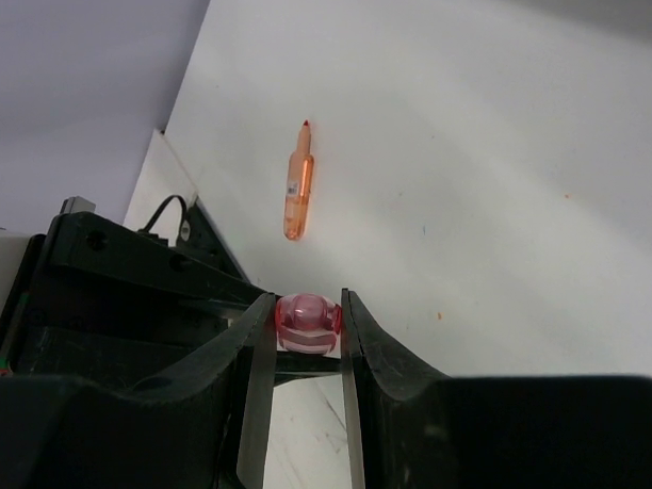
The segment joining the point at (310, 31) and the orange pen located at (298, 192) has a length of one hundred sixty-three millimetres.
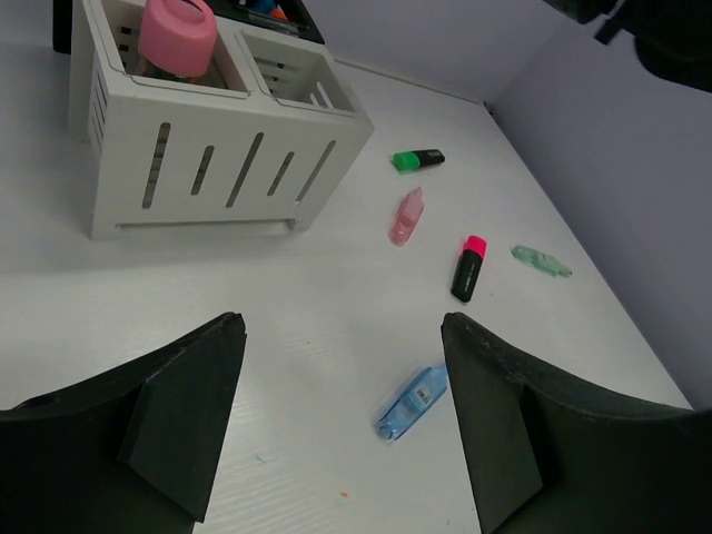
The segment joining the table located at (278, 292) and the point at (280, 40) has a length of two hundred two millimetres.
